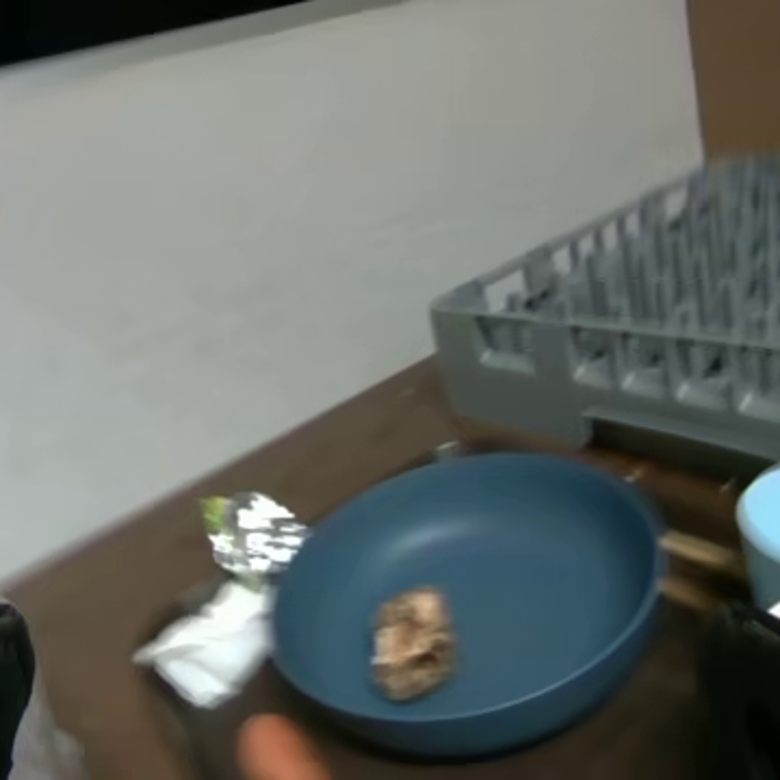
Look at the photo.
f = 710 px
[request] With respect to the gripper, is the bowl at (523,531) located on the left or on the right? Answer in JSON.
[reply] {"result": "right"}
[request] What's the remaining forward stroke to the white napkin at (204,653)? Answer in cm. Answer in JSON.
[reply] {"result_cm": 22.2}
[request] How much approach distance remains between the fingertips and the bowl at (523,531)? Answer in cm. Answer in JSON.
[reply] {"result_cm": 27.1}
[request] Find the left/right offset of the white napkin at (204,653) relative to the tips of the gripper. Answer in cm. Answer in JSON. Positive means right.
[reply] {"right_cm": -9.2}
